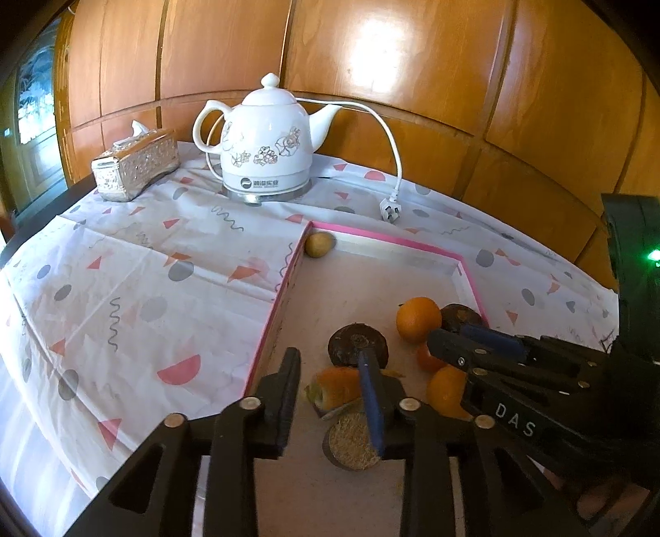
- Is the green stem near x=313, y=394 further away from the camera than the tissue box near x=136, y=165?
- no
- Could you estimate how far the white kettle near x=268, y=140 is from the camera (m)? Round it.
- 0.29 m
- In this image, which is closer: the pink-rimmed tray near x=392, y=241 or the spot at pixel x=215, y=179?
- the pink-rimmed tray near x=392, y=241
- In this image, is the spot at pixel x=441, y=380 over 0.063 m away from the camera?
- yes
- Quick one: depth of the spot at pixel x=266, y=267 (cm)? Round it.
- 26 cm
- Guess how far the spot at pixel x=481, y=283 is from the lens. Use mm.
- 295 mm
